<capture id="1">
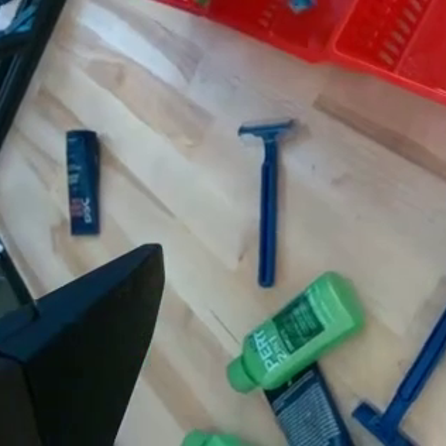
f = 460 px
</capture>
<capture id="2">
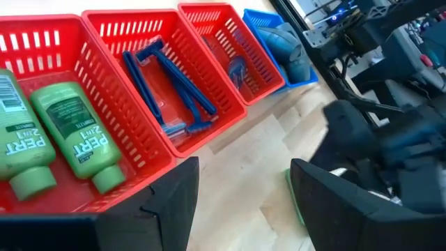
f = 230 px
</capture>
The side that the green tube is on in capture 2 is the left.
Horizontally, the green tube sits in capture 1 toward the right.
